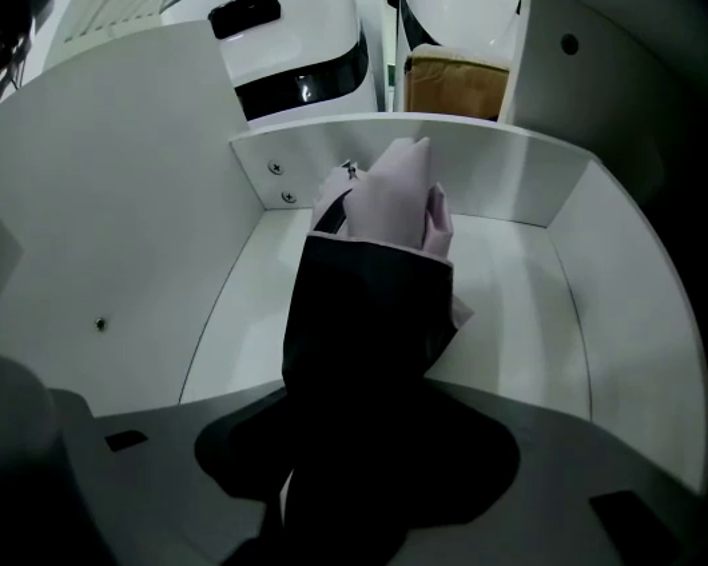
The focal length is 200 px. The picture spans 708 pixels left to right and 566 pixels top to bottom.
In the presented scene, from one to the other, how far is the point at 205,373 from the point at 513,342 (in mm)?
224

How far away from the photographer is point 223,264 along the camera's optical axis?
0.520 feet

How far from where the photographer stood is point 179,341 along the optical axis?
12.0cm

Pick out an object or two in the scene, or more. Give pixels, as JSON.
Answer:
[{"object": "black sleeve", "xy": [364, 322]}, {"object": "umbrella", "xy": [393, 202]}]

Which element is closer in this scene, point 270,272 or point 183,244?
point 183,244

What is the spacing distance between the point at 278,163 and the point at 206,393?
0.637 feet

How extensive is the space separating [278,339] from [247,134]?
0.167 m

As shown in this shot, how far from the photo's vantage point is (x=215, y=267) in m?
0.150

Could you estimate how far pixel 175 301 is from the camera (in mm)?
115

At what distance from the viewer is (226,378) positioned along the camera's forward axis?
0.123 meters

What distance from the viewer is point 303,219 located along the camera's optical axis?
0.612 feet

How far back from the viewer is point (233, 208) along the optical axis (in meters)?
0.158

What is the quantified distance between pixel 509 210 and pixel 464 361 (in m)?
0.149

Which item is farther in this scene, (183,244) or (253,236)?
(253,236)

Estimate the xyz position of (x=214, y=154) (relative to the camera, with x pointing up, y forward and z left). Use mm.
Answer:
(101, 123, 110)

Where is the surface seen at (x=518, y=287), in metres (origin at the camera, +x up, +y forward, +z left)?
(-0.004, 0.132, -0.129)

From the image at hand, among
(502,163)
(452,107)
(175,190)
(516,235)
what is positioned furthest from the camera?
(452,107)

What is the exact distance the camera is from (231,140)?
0.435 ft
